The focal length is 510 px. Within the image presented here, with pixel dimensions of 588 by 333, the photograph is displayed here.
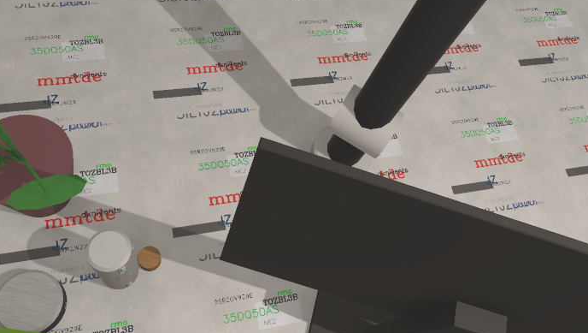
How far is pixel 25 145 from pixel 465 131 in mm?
729

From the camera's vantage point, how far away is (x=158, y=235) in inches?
29.86

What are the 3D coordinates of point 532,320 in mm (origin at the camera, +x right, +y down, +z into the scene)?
(239, 154, 518)

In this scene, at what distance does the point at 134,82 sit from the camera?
2.783ft

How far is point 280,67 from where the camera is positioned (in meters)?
0.92

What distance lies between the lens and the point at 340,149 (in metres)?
0.79

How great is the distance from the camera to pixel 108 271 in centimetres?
60.0

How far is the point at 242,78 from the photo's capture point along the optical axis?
0.90m

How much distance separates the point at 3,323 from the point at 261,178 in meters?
0.48

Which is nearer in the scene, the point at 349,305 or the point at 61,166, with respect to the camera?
the point at 61,166

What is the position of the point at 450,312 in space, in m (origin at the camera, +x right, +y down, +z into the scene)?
(0.159, 0.149, 0.523)

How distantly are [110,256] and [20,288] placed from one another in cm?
15.9

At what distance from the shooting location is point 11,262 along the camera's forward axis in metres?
0.70

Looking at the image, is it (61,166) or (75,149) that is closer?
(61,166)

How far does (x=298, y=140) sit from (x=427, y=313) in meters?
0.39

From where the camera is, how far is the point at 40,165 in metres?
0.65
